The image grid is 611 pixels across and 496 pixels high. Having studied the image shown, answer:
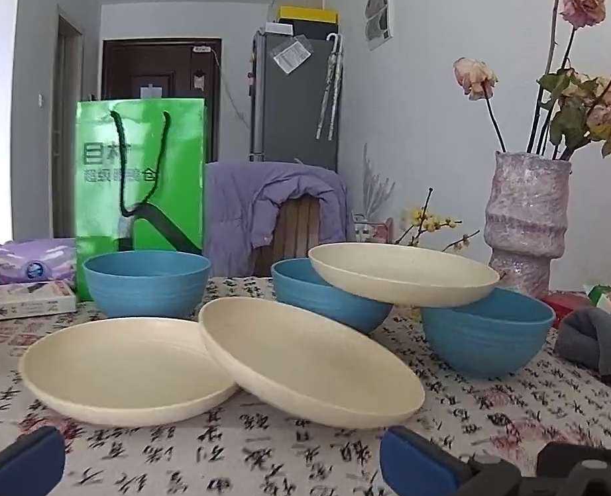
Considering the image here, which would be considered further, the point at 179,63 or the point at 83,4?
the point at 179,63

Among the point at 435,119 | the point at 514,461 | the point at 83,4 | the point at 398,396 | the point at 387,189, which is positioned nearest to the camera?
the point at 514,461

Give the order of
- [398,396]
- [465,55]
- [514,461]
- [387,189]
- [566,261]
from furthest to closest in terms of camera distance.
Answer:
[387,189] > [465,55] > [566,261] > [398,396] > [514,461]

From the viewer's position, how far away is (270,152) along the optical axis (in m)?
3.148

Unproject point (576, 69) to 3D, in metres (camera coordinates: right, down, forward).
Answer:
(0.645, -0.428, 0.985)

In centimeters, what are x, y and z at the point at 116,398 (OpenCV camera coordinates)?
(-14.6, 11.7, 35.5)

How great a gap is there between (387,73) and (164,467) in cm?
228.0

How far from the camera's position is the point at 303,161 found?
10.413ft

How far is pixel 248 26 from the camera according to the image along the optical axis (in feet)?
14.796

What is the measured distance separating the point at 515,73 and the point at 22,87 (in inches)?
101.21

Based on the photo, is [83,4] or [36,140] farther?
[83,4]

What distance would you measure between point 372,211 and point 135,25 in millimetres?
3341

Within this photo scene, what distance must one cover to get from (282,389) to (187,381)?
0.446ft

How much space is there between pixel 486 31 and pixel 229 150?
11.725ft

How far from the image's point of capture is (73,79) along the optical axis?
368.1 cm

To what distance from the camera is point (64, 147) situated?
142.33 inches

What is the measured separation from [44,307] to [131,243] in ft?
0.457

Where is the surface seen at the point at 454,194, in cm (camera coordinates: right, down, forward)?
(52.6, -19.5, 168.9)

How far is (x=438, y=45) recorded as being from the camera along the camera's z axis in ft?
5.729

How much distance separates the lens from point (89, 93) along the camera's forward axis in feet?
13.386

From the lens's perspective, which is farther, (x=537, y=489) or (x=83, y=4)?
(x=83, y=4)

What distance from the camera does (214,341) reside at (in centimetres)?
32.7

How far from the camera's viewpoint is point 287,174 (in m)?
1.310
